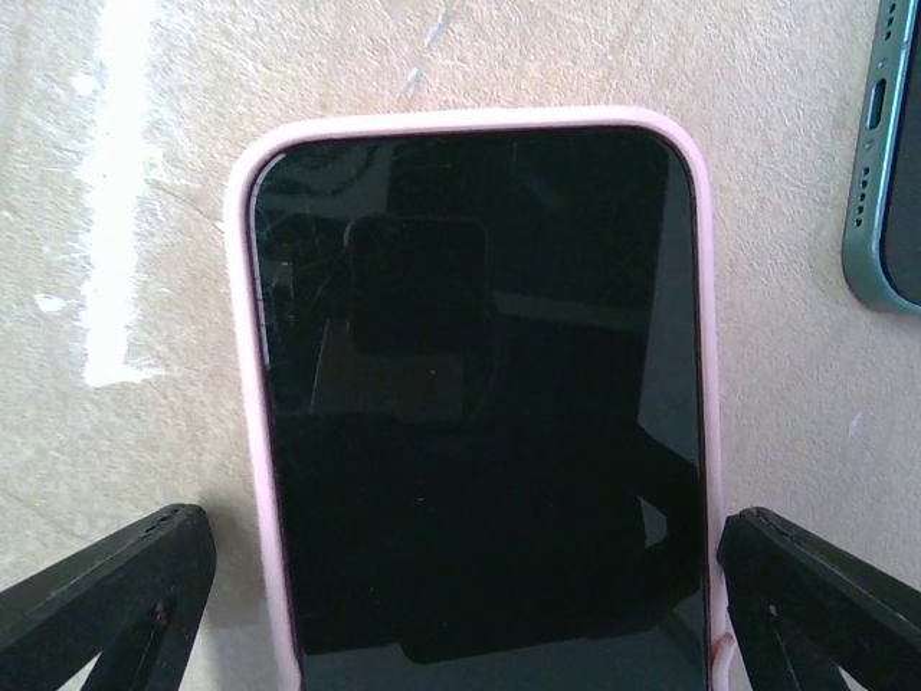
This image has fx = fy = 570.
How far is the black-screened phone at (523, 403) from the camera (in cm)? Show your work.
Real size ≈ 8.2 cm
Edge pixels: (247, 418), (716, 393)
Size in pixels = √((716 - 247)² + (418 - 393)²) = 470 px
Depth = focal length · real size / size in pixels = 570 · 8.2 / 470 = 9.9 cm
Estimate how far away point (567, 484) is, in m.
0.097
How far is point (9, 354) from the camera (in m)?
0.091
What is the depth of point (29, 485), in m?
0.094
